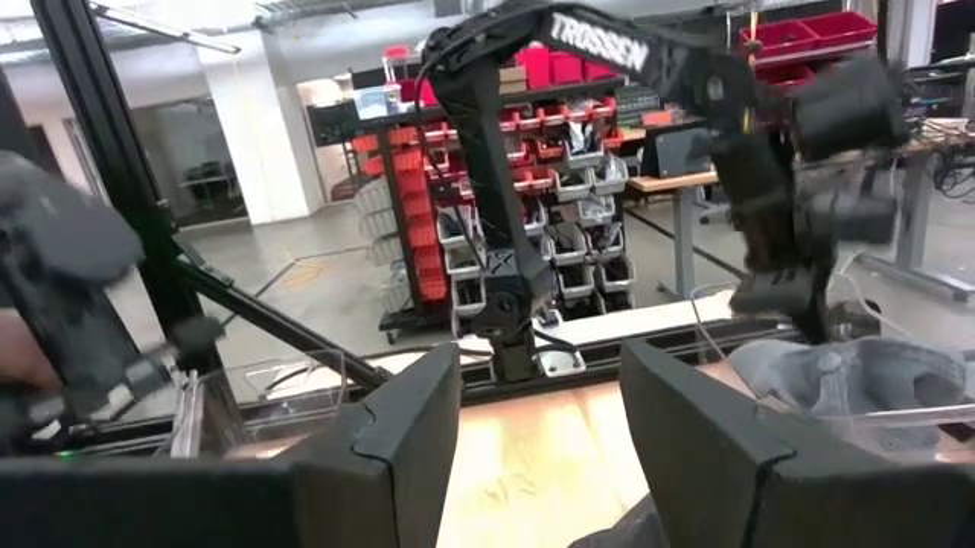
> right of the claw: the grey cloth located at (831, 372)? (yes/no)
yes
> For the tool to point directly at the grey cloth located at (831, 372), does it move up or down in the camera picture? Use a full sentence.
The gripper, to aim squarely at the grey cloth located at (831, 372), must move in the image down.
